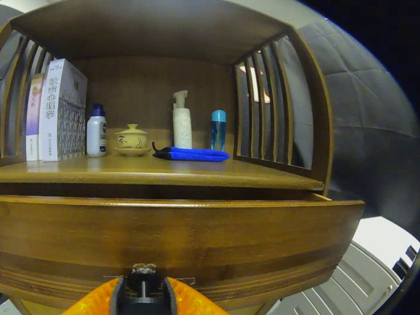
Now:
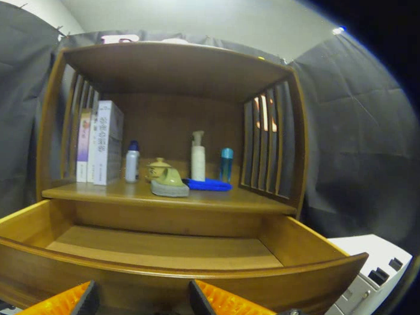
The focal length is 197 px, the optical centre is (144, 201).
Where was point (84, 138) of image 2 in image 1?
[33, 107]
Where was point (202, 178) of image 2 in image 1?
[188, 146]
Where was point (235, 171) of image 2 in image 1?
[229, 140]
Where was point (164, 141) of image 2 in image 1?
[139, 110]
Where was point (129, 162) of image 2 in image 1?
[91, 130]
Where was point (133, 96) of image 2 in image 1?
[98, 61]
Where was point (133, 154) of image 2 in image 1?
[96, 120]
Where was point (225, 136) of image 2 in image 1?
[214, 98]
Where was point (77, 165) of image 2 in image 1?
[26, 140]
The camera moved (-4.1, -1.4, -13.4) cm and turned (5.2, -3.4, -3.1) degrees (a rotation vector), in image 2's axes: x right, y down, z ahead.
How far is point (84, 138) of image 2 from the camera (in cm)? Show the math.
Same point in image 1: (33, 107)
Lens distortion: too large to triangulate
Estimated depth: about 49.2 cm
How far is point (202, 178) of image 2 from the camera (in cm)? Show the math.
Same point in image 1: (188, 146)
Lens distortion: too large to triangulate
Estimated depth: about 57.1 cm
